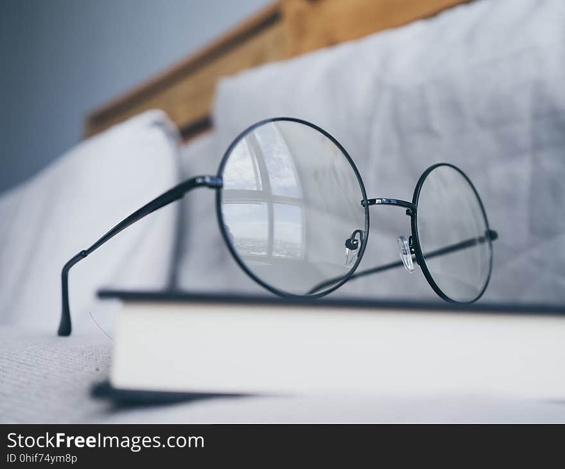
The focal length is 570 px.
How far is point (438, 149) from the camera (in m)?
0.255
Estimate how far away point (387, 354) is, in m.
0.153
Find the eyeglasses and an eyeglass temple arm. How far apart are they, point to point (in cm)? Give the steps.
Eyeglasses: at (328, 217), depth ≈ 22.3 cm
Eyeglass temple arm: at (399, 264), depth ≈ 23.3 cm
Difference across the image ≈ 3.6 cm
Depth difference = 23.3 - 22.3 = 1.0 cm
Straight-line distance = √(difference across the image² + depth difference²) = √(3.6² + 1.0²) = 3.7 cm
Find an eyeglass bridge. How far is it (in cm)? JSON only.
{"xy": [392, 202], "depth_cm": 19.8}
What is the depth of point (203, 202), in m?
0.347
